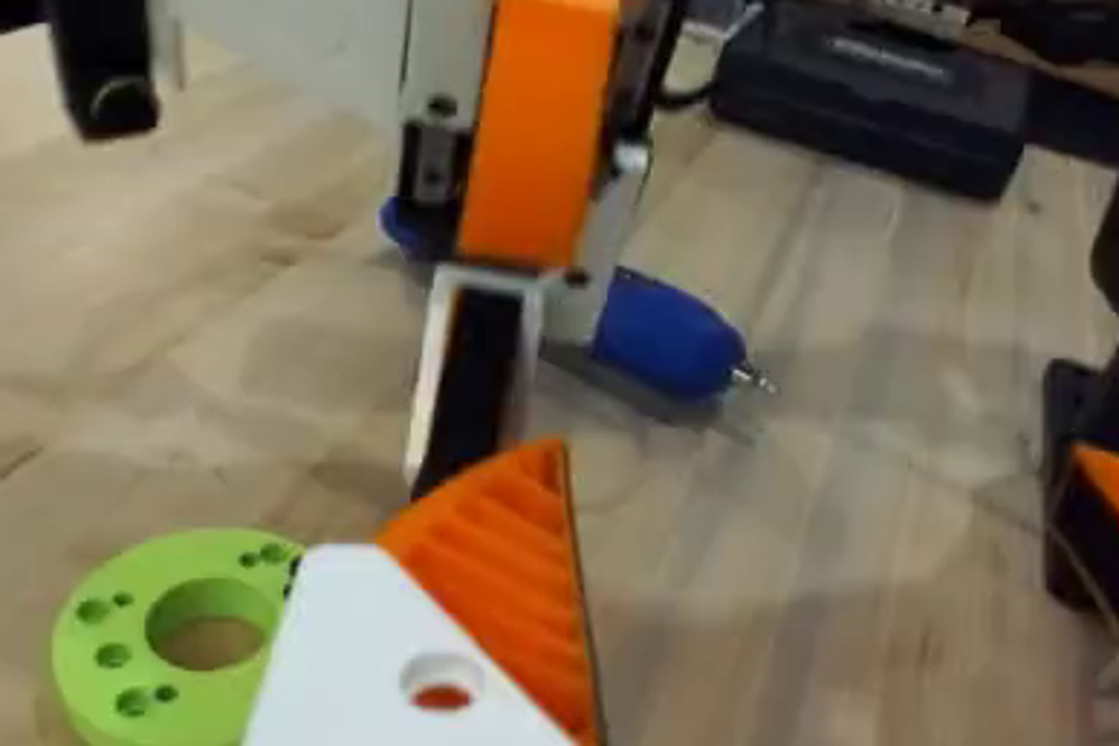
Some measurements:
- camera range to the blue screwdriver near [657, 331]: 455 mm
- the black case near [874, 82] real-world length: 209 mm
- the black case near [874, 82]-the lime-green dish near [180, 649] closer to camera: The lime-green dish
- the lime-green dish near [180, 649] to the blue screwdriver near [657, 331] straight line: 230 mm
